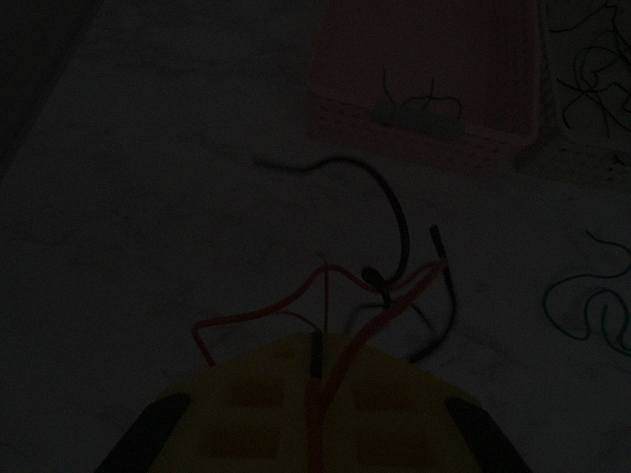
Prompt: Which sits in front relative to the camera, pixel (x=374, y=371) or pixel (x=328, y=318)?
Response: pixel (x=374, y=371)

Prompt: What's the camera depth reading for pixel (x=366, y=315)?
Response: approximately 341 mm

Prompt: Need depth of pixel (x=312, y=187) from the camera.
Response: approximately 385 mm

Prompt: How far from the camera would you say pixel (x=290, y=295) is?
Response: approximately 340 mm

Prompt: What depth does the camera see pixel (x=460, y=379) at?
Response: approximately 327 mm

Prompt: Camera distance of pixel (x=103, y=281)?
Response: approximately 332 mm

